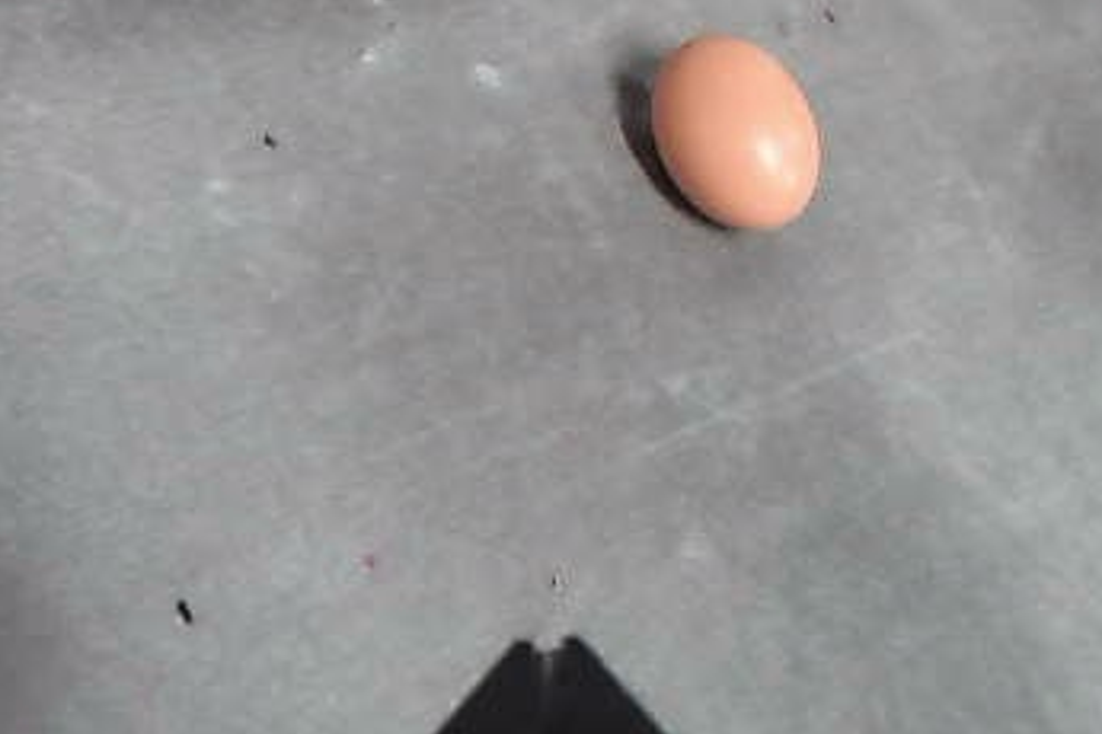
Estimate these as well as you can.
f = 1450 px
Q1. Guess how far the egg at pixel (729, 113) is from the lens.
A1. 398 mm

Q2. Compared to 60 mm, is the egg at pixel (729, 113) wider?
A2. no

